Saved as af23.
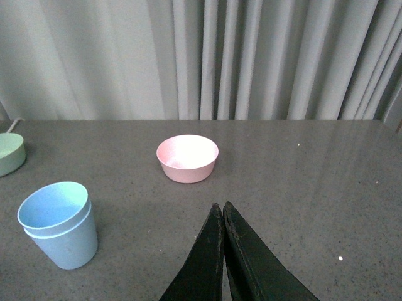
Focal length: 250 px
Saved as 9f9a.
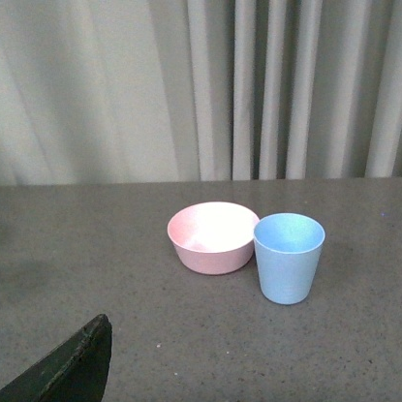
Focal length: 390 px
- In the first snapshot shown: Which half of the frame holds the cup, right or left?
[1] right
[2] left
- [2] left
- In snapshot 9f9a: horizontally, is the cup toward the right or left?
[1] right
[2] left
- [1] right
